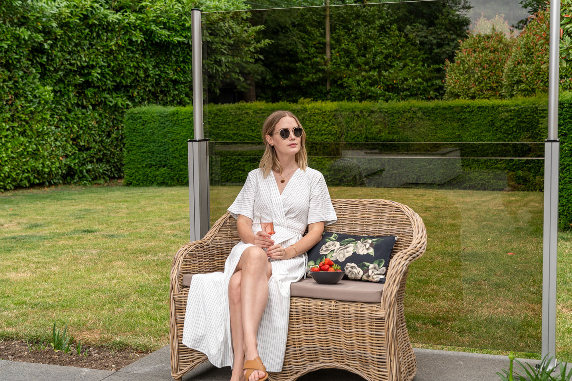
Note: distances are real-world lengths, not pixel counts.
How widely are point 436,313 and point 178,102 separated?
9373 millimetres

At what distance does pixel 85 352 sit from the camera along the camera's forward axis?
10.9 feet

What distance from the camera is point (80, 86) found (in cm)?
1080

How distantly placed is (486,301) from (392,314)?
3.14 feet

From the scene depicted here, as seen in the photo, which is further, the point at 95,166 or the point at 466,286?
the point at 95,166

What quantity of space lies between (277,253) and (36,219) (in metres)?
5.84

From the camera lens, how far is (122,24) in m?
10.6

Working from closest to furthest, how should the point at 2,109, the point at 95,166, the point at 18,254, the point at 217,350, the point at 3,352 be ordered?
the point at 217,350 < the point at 3,352 < the point at 18,254 < the point at 2,109 < the point at 95,166

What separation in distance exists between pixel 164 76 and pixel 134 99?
0.78m

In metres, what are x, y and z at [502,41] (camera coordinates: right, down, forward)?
(1.19, -0.82, 3.18)

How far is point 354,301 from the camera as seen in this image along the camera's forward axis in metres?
2.58

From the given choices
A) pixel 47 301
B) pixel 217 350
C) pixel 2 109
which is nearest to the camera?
pixel 217 350

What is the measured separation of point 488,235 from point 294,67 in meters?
1.54

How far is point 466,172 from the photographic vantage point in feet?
10.6

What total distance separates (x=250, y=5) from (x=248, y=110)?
11329mm

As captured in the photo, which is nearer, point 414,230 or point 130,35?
point 414,230

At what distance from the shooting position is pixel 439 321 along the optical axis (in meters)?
3.27

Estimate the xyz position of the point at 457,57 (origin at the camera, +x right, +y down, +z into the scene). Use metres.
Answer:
(0.98, -0.76, 3.27)

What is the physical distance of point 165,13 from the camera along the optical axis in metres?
10.8

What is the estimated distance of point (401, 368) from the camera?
8.58 ft

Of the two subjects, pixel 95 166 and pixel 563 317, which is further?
pixel 95 166

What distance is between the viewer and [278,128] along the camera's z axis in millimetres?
3234

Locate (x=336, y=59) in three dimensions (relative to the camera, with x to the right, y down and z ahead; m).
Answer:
(0.31, -0.81, 3.55)
